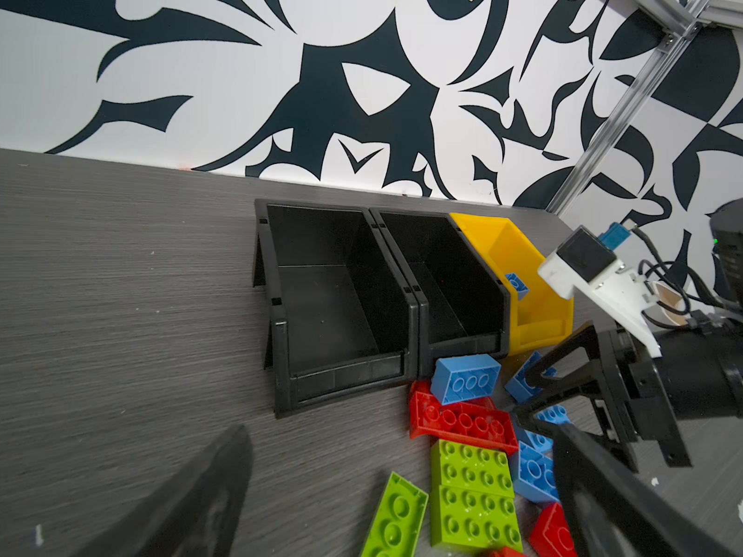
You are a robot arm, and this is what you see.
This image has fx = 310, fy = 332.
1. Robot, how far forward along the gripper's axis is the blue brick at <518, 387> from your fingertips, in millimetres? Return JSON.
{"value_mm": 180}
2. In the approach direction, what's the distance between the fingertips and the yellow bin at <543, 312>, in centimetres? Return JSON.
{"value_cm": 28.5}
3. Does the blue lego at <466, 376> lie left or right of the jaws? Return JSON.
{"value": "right"}
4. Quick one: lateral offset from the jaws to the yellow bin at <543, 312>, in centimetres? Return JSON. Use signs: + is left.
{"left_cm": -20.0}
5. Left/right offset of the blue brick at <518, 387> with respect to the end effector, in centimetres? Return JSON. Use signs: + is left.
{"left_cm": -13.2}
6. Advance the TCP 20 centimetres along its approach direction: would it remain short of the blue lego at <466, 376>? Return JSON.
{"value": false}
